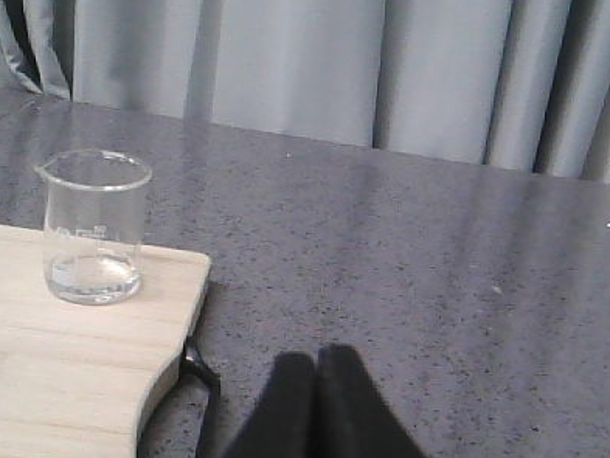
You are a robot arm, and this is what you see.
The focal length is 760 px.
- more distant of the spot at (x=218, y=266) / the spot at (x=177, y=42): spot at (x=177, y=42)
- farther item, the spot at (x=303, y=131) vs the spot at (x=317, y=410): spot at (x=303, y=131)
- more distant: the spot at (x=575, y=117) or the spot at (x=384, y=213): spot at (x=575, y=117)
